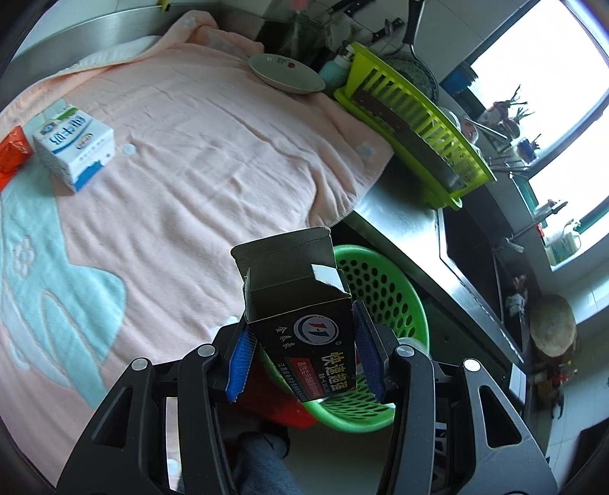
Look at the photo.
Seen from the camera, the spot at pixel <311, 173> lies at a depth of 31 cm.
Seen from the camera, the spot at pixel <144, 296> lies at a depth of 15 cm.
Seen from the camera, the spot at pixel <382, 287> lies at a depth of 40 cm.
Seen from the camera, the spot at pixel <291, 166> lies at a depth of 30 cm.
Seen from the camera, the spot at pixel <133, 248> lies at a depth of 16 cm.
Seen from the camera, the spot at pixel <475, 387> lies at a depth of 5 cm.
